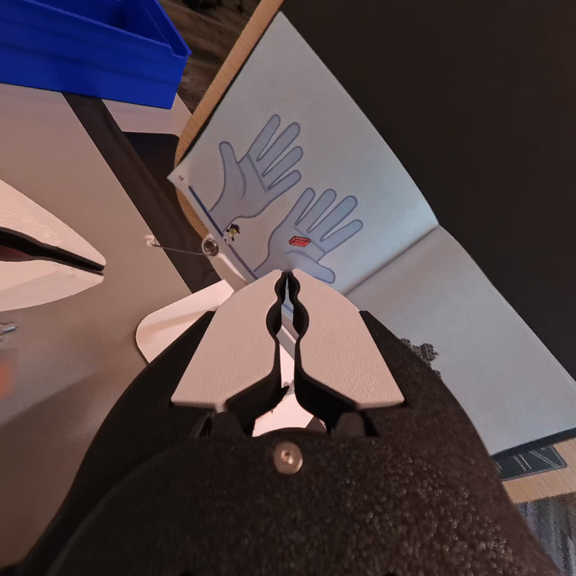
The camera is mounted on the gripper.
Query: Which of these two is further from the camera: the spot at pixel (5, 478), the blue bin at (93, 46)?
Result: the blue bin at (93, 46)
Query: Which of the spot at pixel (160, 97) and the spot at pixel (111, 364) is at the front, depth-wise?
Result: the spot at pixel (111, 364)
Query: In three-dimensional space, how far apart are the spot at pixel (160, 97) and the blue bin at (93, 46)?
Result: 0.111 m
Query: When you look at this picture and think about how far things are from the camera, which would you say is nearer, the spot at pixel (473, 384) or the spot at pixel (140, 369)?
Result: the spot at pixel (473, 384)
